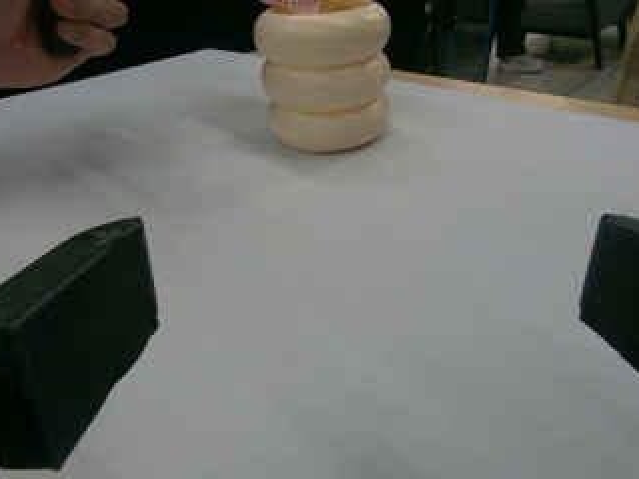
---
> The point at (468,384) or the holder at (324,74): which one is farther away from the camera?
The holder at (324,74)
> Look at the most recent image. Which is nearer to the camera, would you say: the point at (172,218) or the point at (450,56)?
The point at (172,218)
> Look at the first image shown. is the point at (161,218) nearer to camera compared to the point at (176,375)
No
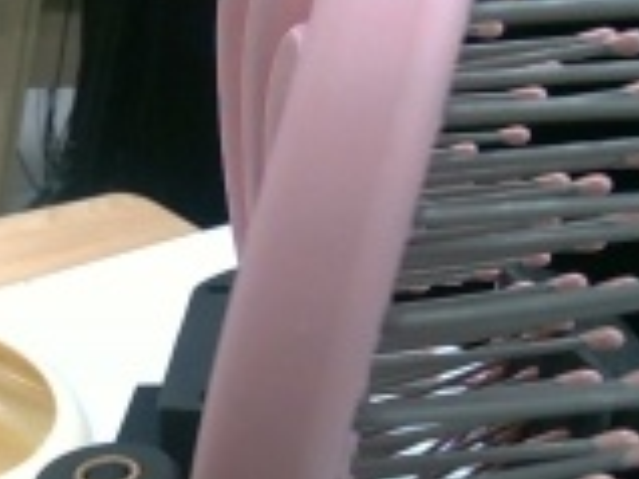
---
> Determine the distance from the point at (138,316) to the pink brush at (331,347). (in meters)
Around 0.448 m
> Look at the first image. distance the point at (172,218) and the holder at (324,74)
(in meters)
Around 0.144 m
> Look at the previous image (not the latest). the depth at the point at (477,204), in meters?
Around 0.265 m
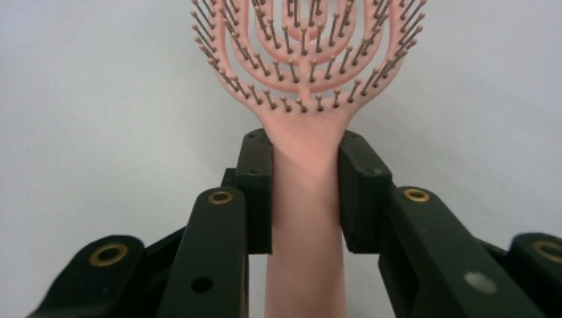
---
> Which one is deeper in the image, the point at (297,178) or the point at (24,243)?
The point at (24,243)
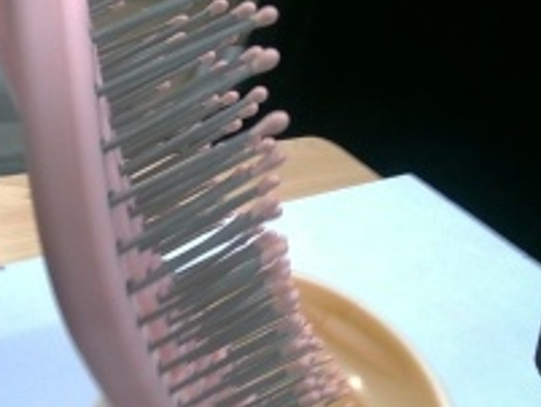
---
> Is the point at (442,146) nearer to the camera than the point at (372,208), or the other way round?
The point at (372,208)
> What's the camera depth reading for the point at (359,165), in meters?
Around 0.579 m
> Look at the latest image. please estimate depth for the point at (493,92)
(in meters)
Around 1.138 m
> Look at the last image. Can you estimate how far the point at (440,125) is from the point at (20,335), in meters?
Around 1.082 m
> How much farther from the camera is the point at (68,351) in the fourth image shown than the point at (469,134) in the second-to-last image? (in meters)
0.092 m
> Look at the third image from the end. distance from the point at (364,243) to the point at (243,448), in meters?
Around 0.016 m
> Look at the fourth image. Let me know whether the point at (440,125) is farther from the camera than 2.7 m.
No
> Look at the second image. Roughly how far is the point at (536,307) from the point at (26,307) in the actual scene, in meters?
Around 0.429 m
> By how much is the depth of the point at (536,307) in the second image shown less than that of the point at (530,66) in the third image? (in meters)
0.093 m
